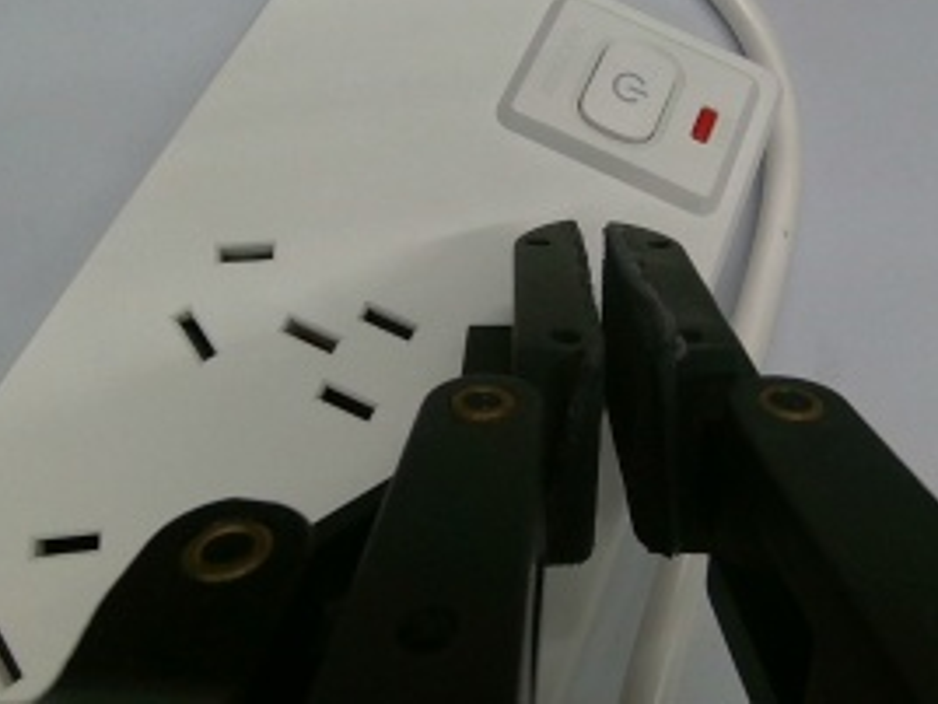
**narrower than 1 inch, the power button? Return JSON.**
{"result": true}

